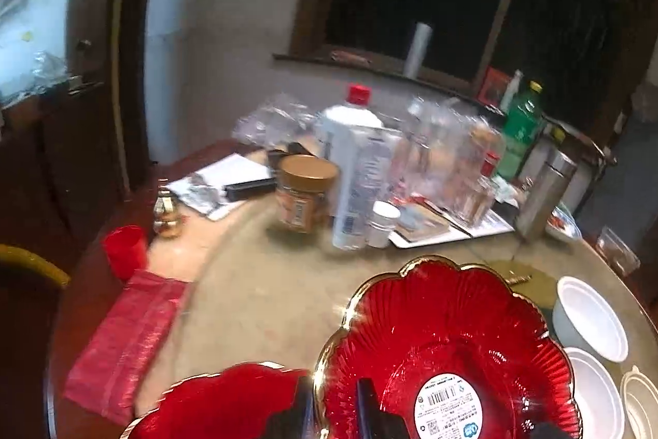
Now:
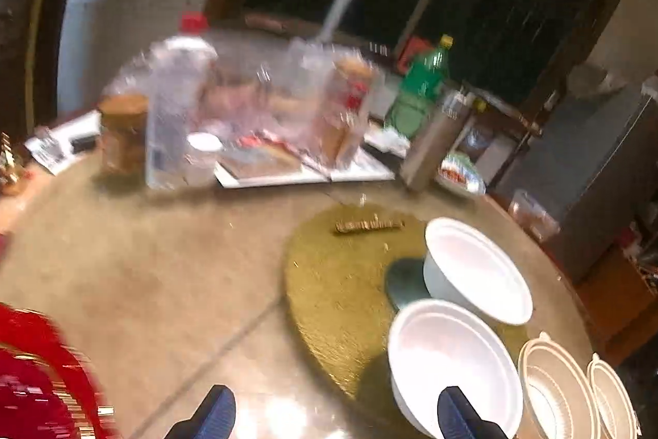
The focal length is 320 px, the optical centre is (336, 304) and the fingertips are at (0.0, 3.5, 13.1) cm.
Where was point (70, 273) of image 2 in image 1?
[277, 326]
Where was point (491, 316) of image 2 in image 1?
[604, 357]
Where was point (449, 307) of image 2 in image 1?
[579, 352]
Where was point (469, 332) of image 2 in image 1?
[592, 372]
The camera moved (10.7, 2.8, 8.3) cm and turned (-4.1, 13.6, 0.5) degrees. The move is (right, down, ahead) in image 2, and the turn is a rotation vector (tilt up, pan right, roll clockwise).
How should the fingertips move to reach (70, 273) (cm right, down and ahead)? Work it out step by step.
Same point in image 1: (277, 326)
Lens distortion: too large to triangulate
Depth by eye: about 21.5 cm
Right of the camera: about -24.2 cm
Down from the camera: about -2.8 cm
Offset = (right, down, depth) - fingertips = (-24.2, -2.8, 21.5) - (0.0, 3.5, 13.1) = (-24.2, -6.3, 8.4) cm
If I closed now, would that point be between the fingertips? no
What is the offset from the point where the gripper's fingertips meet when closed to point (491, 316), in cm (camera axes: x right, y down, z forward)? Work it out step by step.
Same point in image 1: (604, 357)
Lens distortion: too large to triangulate
Depth by eye: about 26.2 cm
Right of the camera: about 13.9 cm
Down from the camera: about 1.1 cm
Offset = (right, down, depth) - fingertips = (13.9, 1.1, 26.2) - (0.0, 3.5, 13.1) = (13.9, -2.4, 13.1) cm
If I closed now, would that point be between the fingertips? no
